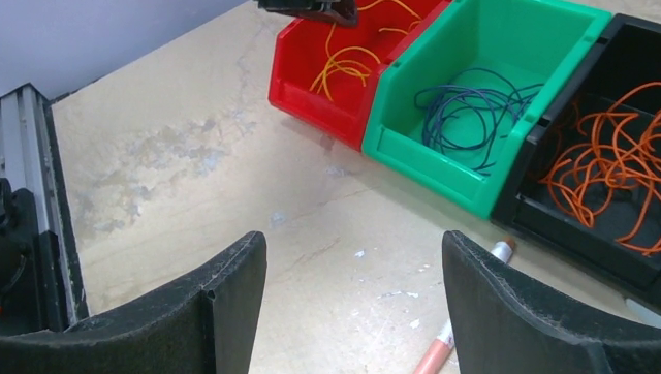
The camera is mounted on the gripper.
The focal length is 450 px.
Now determine: the surface at x=172, y=353 or the surface at x=595, y=282, which is farther from the camera? Answer: The surface at x=595, y=282
So how far is the surface at x=370, y=50 from the surface at x=172, y=353? Report lengths in m. Answer: ~0.458 metres
the surface at x=538, y=250 further than 0.2 metres from cam Answer: Yes
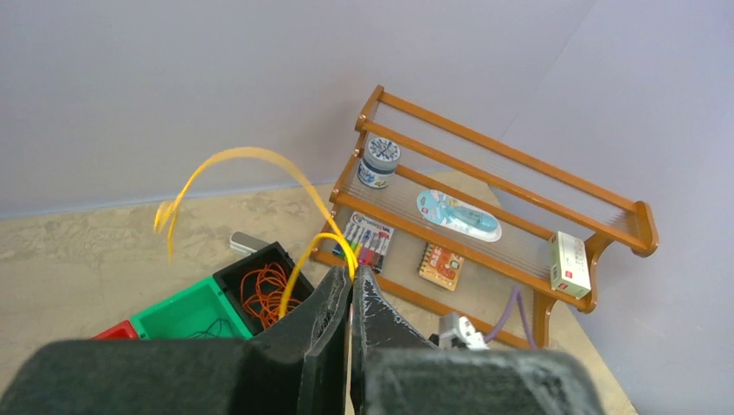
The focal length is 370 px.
Now determine: the surface at x=331, y=29 or the surface at x=275, y=118, which is farther from the camera? Answer: The surface at x=275, y=118
So how far is the surface at x=99, y=44 from the surface at x=647, y=326? Report lengths in m. Answer: ~1.032 metres
the surface at x=647, y=326 further than 1 metre from cam Answer: No
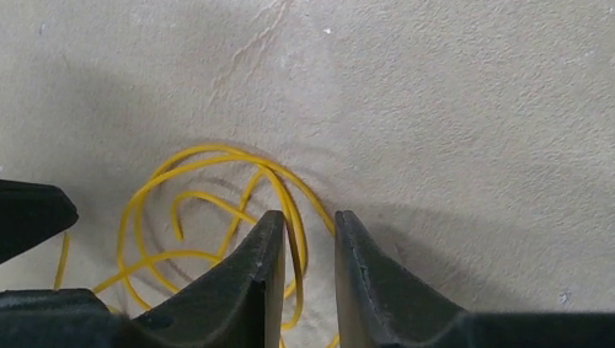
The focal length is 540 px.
Now determine: the surface at x=459, y=85 or the surface at x=176, y=134, which is farther from the camera? Answer: The surface at x=176, y=134
So how far is the surface at x=102, y=133 from the surface at x=459, y=85? Report lengths in m. Answer: ~0.120 metres
the surface at x=99, y=90 further than 0.08 metres from cam Answer: Yes
